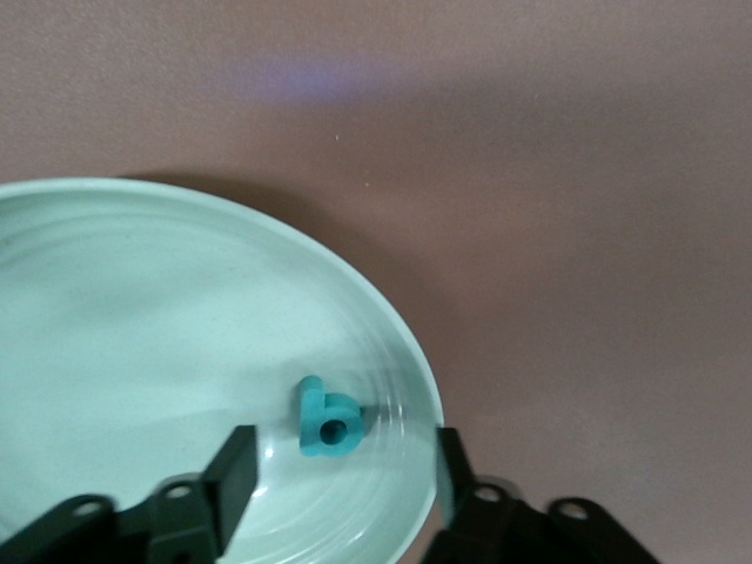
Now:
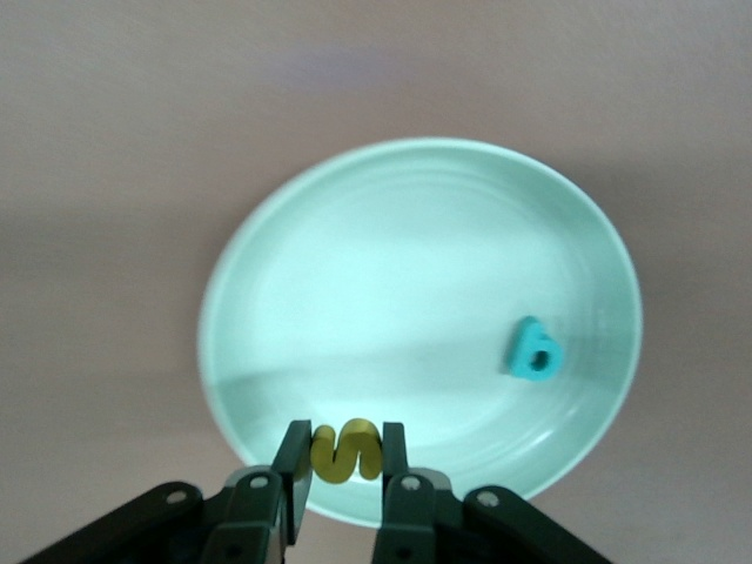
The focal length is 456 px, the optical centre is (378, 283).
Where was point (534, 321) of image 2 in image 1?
[313, 385]
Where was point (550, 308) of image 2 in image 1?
[335, 362]
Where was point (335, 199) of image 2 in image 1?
out of view
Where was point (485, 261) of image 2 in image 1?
[225, 318]
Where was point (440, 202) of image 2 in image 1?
[130, 252]
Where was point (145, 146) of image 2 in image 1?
out of view
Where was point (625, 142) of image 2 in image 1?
[380, 129]
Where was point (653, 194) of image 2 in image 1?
[442, 194]
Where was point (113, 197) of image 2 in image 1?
out of view
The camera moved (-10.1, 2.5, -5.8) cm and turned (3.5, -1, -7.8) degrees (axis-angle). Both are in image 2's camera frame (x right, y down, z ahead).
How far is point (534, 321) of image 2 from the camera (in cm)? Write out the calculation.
Match in image 1: (313, 385)
Lens distortion: small
Without the rotation = (313, 385) rotated by (-3.5, 1, 7.8) degrees = (305, 405)
Parallax in x = 305 − 534 = -229 px
Pixels from centre = 305 − 378 = -73 px
Depth = (focal length × move right − pixels from centre × move ahead) / parallax = (456 × (-10.1) − (-73) × (-5.8)) / (-229) = (-4605.6 − 423.4) / (-229) = -5029 / (-229) = 22.0 cm
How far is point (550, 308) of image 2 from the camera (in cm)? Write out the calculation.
Match in image 1: (335, 362)
Lens distortion: small
Without the rotation = (335, 362) rotated by (-3.5, 1, 7.8) degrees = (330, 385)
Parallax in x = 330 − 550 = -220 px
Pixels from centre = 330 − 378 = -48 px
Depth = (focal length × move right − pixels from centre × move ahead) / parallax = (456 × (-10.1) − (-48) × (-5.8)) / (-220) = (-4605.6 − 278.4) / (-220) = -4884 / (-220) = 22.2 cm
